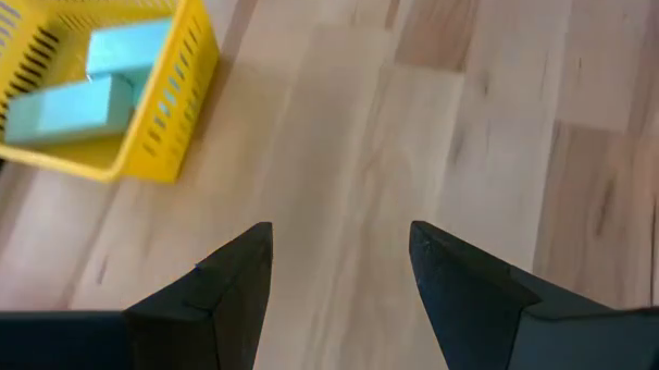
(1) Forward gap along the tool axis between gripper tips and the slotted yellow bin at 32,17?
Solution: approximately 0.155 metres
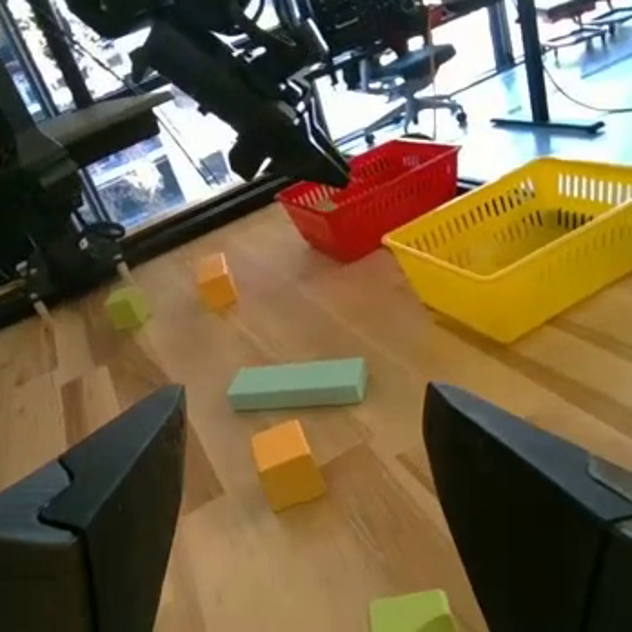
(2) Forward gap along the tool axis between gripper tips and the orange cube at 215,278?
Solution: approximately 0.415 metres
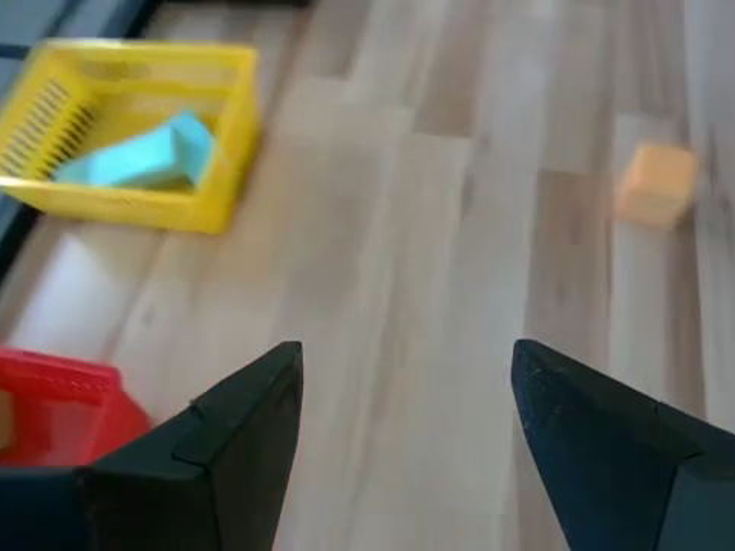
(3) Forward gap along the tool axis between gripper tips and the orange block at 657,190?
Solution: approximately 0.161 metres
